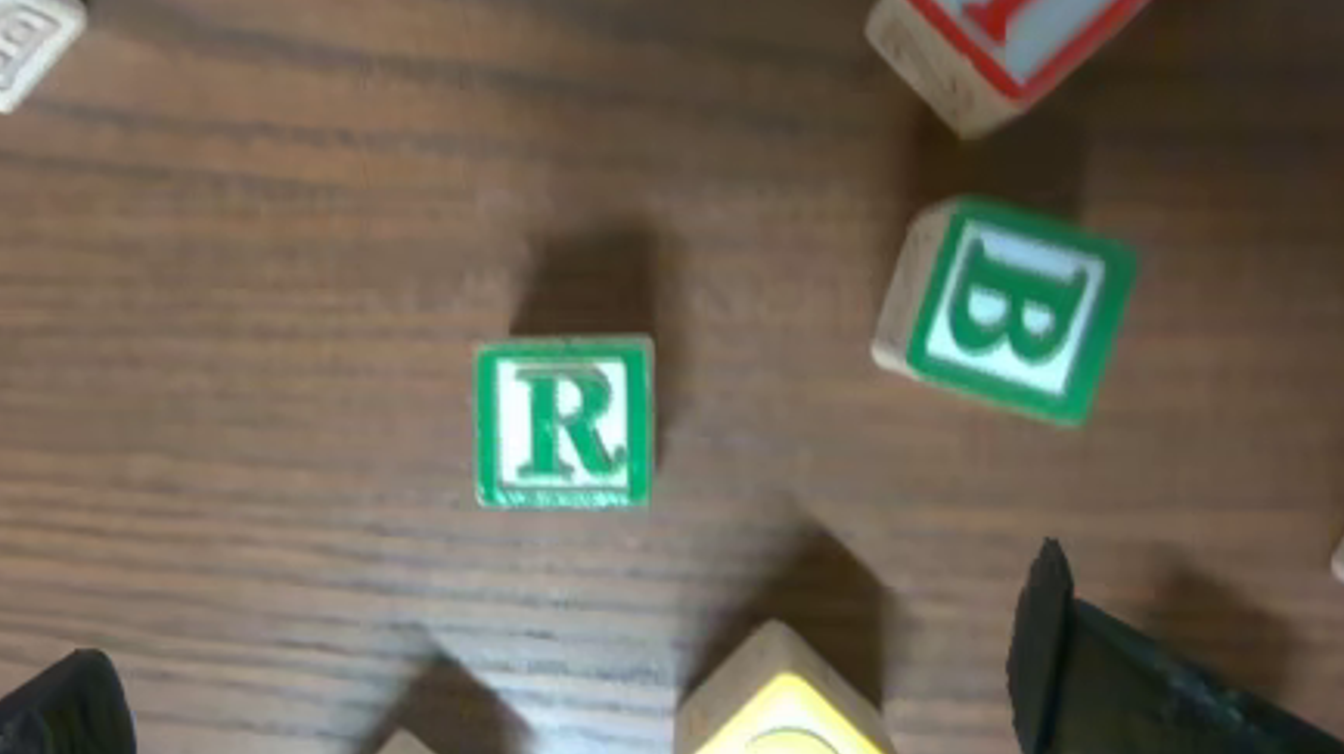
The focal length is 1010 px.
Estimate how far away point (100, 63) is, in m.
0.216
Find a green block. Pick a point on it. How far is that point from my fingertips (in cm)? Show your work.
Where the fingertips would meet: at (546, 715), depth: about 9.5 cm
Green block: at (563, 386), depth: about 17.3 cm
Forward = object depth - fingertip depth = 17.3 - 9.5 = 7.8 cm
Right of the fingertips: about 0.3 cm
Down from the fingertips: about -2.8 cm
Total distance = sqrt(forward^2 + right^2 + down^2) = sqrt(7.8^2 + 0.3^2 + (-2.8)^2) = 8.3 cm
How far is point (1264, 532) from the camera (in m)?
0.188
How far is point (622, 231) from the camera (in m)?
0.202
